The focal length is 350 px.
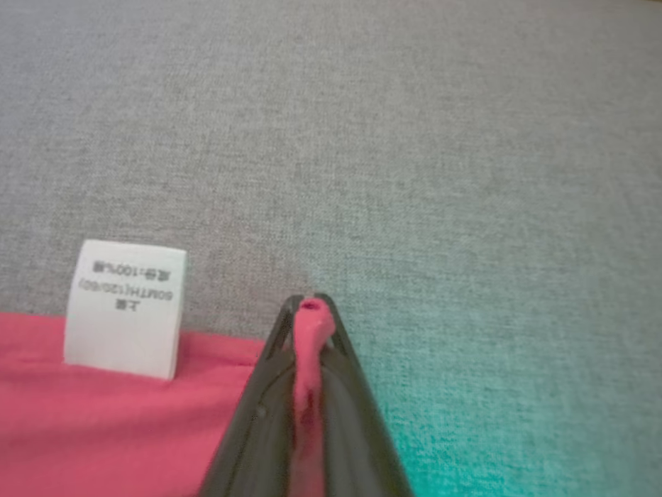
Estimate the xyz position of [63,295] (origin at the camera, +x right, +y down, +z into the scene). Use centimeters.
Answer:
(-8.2, 1.4, 9.9)

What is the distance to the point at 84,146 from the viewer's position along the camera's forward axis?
128 millimetres

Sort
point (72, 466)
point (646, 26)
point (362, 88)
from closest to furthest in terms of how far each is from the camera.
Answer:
1. point (72, 466)
2. point (362, 88)
3. point (646, 26)

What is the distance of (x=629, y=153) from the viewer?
0.470 ft

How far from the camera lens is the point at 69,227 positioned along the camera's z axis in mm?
110

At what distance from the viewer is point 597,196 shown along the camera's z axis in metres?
0.131

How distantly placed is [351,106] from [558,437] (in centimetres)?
13.0

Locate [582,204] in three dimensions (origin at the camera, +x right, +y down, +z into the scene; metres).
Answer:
(0.087, -0.015, 0.129)

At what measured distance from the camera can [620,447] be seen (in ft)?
0.302

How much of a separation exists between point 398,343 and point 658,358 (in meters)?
0.077

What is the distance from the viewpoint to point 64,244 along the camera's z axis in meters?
0.107

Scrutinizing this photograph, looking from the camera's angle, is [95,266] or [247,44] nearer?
[95,266]

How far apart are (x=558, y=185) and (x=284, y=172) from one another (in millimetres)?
98

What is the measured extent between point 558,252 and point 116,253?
0.431 feet

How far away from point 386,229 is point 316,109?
60mm

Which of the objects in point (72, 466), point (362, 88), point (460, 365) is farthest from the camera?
point (362, 88)

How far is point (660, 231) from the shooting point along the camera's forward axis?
12.6 cm

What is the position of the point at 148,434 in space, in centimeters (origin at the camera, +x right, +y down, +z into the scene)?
(-4.4, 4.5, 7.8)

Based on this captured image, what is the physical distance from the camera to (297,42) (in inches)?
6.56

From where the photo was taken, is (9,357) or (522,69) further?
(522,69)

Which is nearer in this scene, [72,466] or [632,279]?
[72,466]

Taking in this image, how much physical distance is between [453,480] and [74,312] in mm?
104

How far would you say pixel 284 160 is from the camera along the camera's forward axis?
0.129 metres
